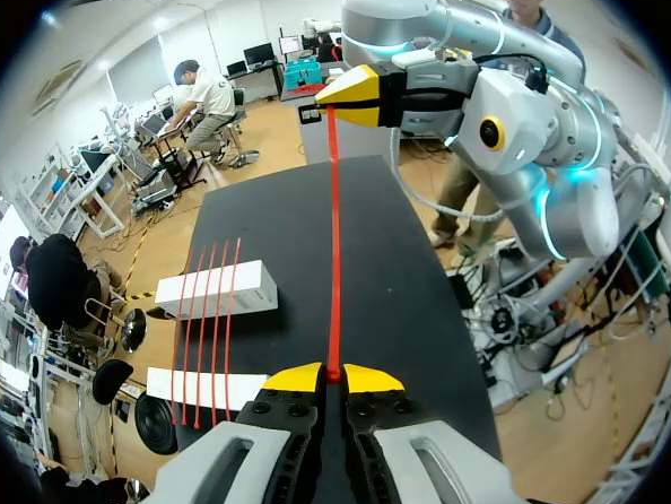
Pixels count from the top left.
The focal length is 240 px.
[request] Estimate the distance from the camera to the spot at pixel (294, 180). Use m. Use a full sentence.
[reply] The spot at pixel (294, 180) lies at roughly 0.80 m from the camera.
[request] Estimate the distance from the camera to the spot at pixel (246, 80). Use m. Use a full sentence.
[reply] The spot at pixel (246, 80) lies at roughly 3.49 m from the camera.
[request] Estimate the distance from the camera to the spot at pixel (523, 161). Use m. Use a full sentence.
[reply] The spot at pixel (523, 161) lies at roughly 0.14 m from the camera.
[request] Estimate the distance from the camera to the spot at pixel (503, 171). Use m. Use a full sentence.
[reply] The spot at pixel (503, 171) lies at roughly 0.15 m from the camera.
[request] Estimate the distance from the camera to the spot at pixel (279, 68). Use m. Use a full sentence.
[reply] The spot at pixel (279, 68) lies at roughly 3.24 m from the camera.
[request] Estimate the distance from the camera to the spot at pixel (481, 161). Use m. Use a full sentence.
[reply] The spot at pixel (481, 161) lies at roughly 0.16 m from the camera.
[request] Camera distance of the spot at pixel (211, 234) in m? Use a full sentence.
[reply] Measured from the camera, the spot at pixel (211, 234) is 0.68 m away.
[request] Work out how far the spot at pixel (294, 180) is from the spot at pixel (503, 171). Use m. Use a full sentence.
[reply] As the crow flies, the spot at pixel (294, 180) to the spot at pixel (503, 171) is 0.73 m.
